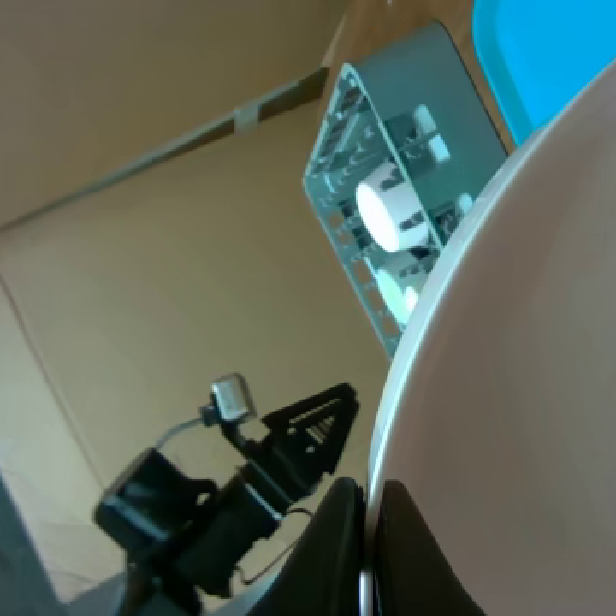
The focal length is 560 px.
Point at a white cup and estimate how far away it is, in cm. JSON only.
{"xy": [389, 206], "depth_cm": 66.9}
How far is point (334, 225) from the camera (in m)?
1.066
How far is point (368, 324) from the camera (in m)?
1.218
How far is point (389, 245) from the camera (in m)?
0.729
